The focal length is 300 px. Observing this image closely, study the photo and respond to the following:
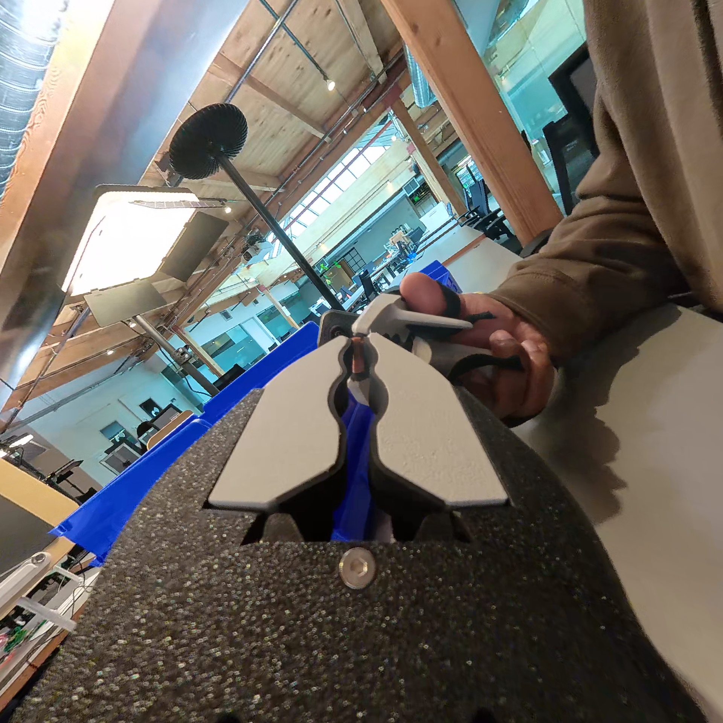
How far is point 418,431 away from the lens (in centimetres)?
8.0

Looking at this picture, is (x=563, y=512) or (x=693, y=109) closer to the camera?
(x=563, y=512)

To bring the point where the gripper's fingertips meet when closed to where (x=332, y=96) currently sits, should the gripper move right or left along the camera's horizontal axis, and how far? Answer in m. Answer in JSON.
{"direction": "left", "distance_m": 0.454}

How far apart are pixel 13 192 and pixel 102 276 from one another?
2.541m

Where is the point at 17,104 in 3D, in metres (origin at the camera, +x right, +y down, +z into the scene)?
(-1.629, -1.218, 1.438)

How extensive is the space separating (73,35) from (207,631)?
2.760 m

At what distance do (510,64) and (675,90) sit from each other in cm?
518.6

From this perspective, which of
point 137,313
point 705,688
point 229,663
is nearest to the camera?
point 229,663

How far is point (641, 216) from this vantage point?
26.4 cm

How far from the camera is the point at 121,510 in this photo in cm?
26.6

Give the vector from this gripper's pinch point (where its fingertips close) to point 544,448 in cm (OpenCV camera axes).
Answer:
(14.0, 7.5, 8.6)

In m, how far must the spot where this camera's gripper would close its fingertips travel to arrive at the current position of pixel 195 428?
0.132

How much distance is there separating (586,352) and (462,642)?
0.318m

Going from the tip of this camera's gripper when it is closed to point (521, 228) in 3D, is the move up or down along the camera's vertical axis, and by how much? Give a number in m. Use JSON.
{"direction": "up", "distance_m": 0.634}

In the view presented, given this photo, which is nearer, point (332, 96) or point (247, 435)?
point (247, 435)

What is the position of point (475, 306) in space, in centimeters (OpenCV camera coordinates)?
(8.8, -4.2, 23.4)

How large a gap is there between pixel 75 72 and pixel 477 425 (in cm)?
284.9

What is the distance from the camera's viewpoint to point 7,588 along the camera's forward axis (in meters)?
0.332

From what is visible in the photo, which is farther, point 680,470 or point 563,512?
point 680,470

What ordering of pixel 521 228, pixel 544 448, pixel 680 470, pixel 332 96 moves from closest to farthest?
pixel 680 470, pixel 544 448, pixel 521 228, pixel 332 96

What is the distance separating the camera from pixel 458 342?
0.212m

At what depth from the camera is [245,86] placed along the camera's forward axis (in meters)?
3.191

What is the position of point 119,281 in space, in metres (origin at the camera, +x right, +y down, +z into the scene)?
(-0.558, -0.183, 0.698)

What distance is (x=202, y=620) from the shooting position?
0.044 metres

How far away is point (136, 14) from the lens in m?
1.618

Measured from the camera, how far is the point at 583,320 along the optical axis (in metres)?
0.252

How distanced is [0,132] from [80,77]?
0.592 m
